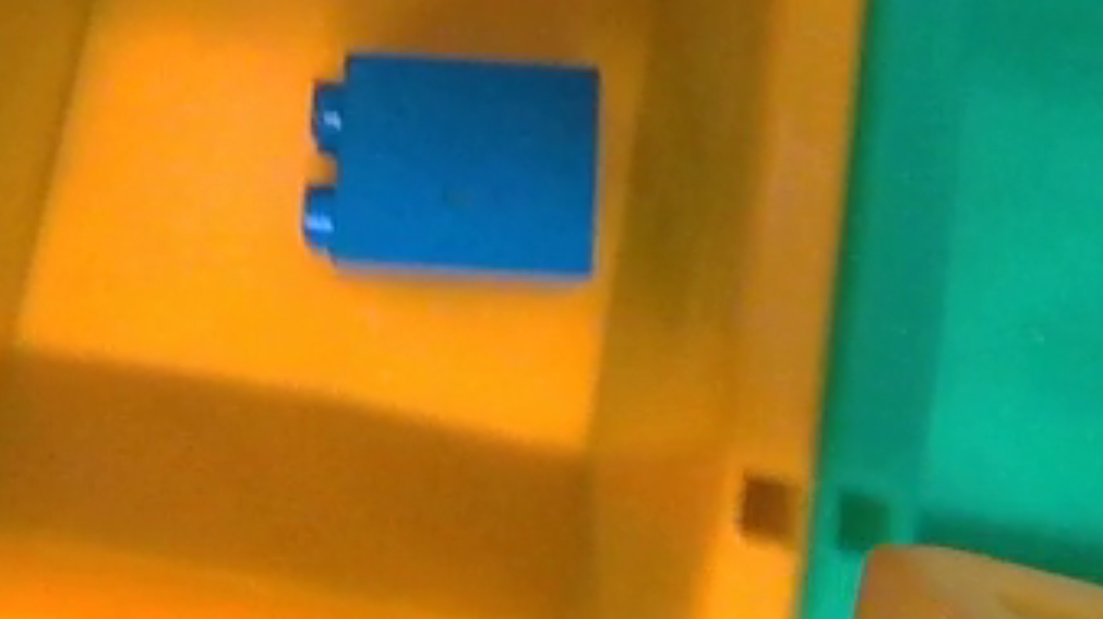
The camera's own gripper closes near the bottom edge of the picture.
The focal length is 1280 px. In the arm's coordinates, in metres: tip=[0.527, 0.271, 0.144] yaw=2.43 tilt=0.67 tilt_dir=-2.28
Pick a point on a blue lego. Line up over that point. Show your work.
Blue lego: at (459, 165)
Spot straight below the gripper: (396, 516)
Error right in the image ≈ 0.010 m
Error up in the image ≈ 0.051 m
Image right, in the arm's axes = (cos(yaw), sin(yaw)) = (cos(2.43), sin(2.43)) = (-0.757, 0.653)
Image up, in the arm's axes = (-sin(yaw), cos(yaw)) = (-0.653, -0.757)
Move = error right × image right + error up × image up = 0.010 × (-0.757, 0.653) + 0.051 × (-0.653, -0.757) = (-0.041, -0.032) m
Goal = tip + move = (0.527, 0.271) + (-0.041, -0.032) = (0.486, 0.239) m
Length of the move = √((-0.041)² + (-0.032)²) = 0.052 m
Already lined up (within 0.02 m)? 0.052 ≥ 0.02, so no
